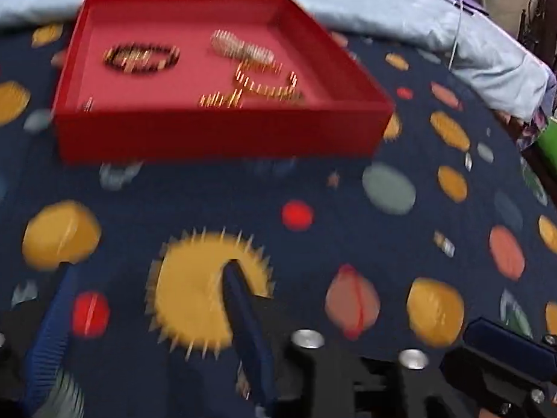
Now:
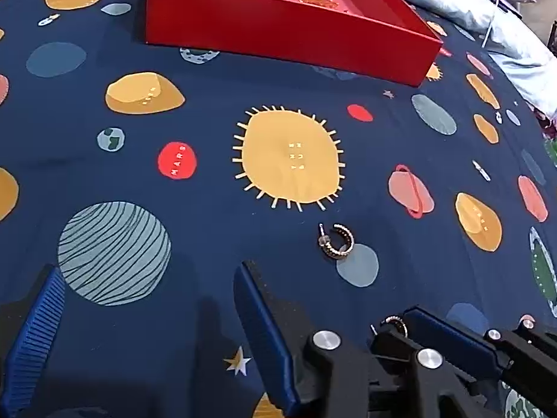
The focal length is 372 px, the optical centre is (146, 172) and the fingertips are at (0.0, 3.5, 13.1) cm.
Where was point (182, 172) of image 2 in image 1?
[93, 331]
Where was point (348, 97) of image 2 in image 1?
[284, 197]
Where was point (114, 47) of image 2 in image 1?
[34, 174]
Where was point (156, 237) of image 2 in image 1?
[73, 398]
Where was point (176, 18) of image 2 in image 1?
[88, 140]
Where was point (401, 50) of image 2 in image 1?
[346, 126]
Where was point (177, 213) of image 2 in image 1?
[90, 374]
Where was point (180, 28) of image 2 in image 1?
[96, 149]
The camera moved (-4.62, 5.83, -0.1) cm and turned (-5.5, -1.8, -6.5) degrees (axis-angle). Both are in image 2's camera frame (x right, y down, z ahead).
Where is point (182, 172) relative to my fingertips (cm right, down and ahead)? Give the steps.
In image 1: (93, 331)
Lens distortion: too large to triangulate
Depth by eye ≈ 18.4 cm
Right of the camera = (x − centre x) × depth ÷ focal length = (182 − 146) × 18.4 ÷ 372 = 1.8 cm
Down from the camera = (y − centre y) × depth ÷ focal length = (172 − 172) × 18.4 ÷ 372 = 0.0 cm
Offset = (right, down, depth) − fingertips = (1.8, 0.0, 18.4) − (0.0, 3.5, 13.1) = (1.8, -3.5, 5.3) cm
Between the fingers? no
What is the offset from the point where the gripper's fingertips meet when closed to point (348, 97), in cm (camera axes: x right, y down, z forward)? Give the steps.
In image 1: (284, 197)
Lens distortion: too large to triangulate
Depth by eye ≈ 23.3 cm
Right of the camera ≈ 14.4 cm
Down from the camera ≈ -5.3 cm
Offset = (right, down, depth) − fingertips = (14.4, -5.3, 23.3) − (0.0, 3.5, 13.1) = (14.4, -8.8, 10.2) cm
Between the fingers? no
